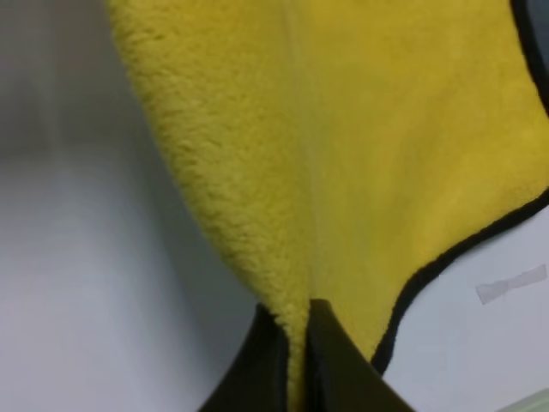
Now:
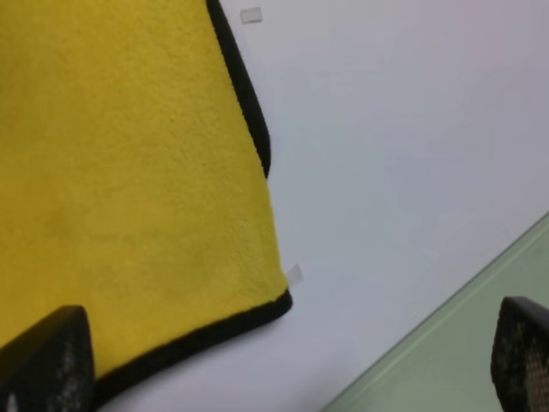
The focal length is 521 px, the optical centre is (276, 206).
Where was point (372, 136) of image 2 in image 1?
out of view
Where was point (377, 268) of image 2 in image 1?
out of view
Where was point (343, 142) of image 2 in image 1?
out of view
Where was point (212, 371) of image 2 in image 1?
[454, 330]
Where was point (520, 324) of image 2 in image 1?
on the gripper
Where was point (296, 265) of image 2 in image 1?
[538, 263]
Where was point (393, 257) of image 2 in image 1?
out of view
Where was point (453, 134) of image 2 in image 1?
out of view
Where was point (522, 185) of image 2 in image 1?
out of view
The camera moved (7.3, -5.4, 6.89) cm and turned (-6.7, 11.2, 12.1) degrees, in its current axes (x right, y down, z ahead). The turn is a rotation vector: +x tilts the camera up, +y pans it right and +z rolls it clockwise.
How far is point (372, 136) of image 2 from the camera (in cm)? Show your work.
Same point in image 1: out of view, so can't triangulate
Depth: about 23.8 cm
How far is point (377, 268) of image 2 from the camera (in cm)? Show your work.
Same point in image 1: out of view, so can't triangulate
Depth: about 24.8 cm
